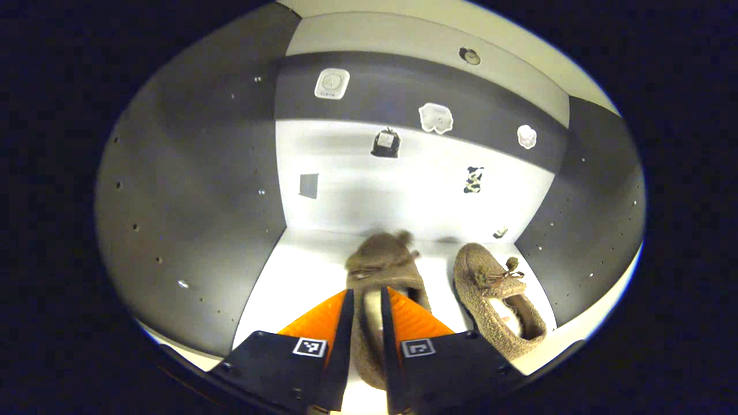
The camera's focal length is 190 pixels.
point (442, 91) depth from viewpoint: 18 cm
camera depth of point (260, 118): 17 cm
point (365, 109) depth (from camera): 20 cm
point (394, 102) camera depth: 19 cm
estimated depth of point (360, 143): 23 cm
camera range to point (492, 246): 33 cm
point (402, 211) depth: 29 cm
